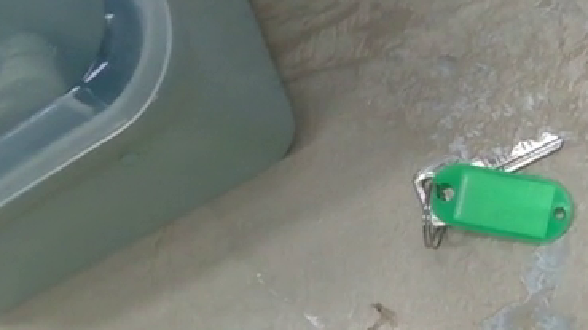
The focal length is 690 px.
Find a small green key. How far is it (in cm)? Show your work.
Location: (515, 206)
Edge pixels: (433, 191), (572, 216)
Size in the image = sqrt((572 - 433)**2 + (216 - 191)**2) = 141 px
Real size ~ 4.8 cm
Depth = focal length * real size / size in the image = 690 * 4.8 / 141 = 23.5 cm
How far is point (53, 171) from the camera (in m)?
0.172
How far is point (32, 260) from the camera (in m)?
0.256
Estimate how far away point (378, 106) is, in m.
0.259
